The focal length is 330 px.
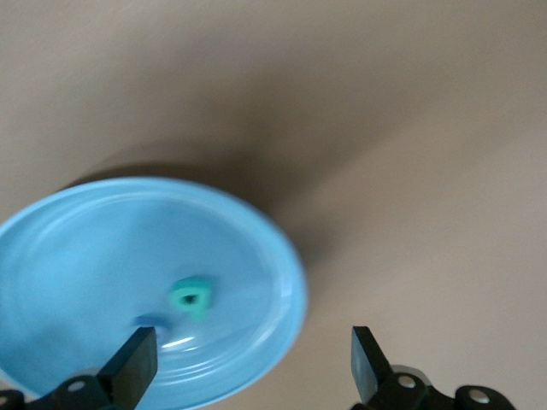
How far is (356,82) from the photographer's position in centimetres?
19.6

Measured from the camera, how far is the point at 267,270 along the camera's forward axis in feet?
0.748

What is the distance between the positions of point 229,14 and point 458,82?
14.6cm

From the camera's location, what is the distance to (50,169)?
0.605ft

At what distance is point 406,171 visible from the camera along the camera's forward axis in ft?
0.756

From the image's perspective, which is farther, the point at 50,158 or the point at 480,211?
the point at 480,211

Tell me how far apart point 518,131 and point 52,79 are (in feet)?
0.962

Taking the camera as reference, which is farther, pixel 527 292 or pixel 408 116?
pixel 527 292

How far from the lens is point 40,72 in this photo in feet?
0.535

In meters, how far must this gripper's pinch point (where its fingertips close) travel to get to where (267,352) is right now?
0.104

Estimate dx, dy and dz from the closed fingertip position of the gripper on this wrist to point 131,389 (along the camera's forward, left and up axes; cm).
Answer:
(-4.1, 4.4, -0.5)

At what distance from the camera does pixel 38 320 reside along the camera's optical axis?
0.700 feet

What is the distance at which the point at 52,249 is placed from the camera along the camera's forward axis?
0.195m

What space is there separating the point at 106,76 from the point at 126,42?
2.0 centimetres

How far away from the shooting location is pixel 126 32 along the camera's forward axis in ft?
0.534

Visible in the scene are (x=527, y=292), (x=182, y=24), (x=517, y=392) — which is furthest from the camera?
(x=517, y=392)

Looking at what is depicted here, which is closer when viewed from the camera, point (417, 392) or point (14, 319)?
point (417, 392)

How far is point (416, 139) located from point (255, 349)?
195 mm

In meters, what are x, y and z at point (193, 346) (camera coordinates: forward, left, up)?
(0.254, 0.064, -0.106)

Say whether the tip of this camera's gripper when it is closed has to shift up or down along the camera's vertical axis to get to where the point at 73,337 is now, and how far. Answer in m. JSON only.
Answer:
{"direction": "down", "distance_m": 0.027}

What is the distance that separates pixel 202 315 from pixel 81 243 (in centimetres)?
9.5

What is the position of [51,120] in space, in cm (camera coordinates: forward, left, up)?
(17.3, 11.9, 4.7)

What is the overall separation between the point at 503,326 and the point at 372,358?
0.994 feet

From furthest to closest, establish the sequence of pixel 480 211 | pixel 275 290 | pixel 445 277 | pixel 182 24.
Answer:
pixel 445 277
pixel 480 211
pixel 275 290
pixel 182 24

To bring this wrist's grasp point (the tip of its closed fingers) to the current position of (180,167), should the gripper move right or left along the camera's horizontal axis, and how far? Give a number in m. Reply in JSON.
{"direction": "left", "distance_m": 0.047}

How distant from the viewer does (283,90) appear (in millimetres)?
190

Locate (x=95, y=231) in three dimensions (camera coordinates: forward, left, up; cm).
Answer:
(19.7, 10.8, -1.4)
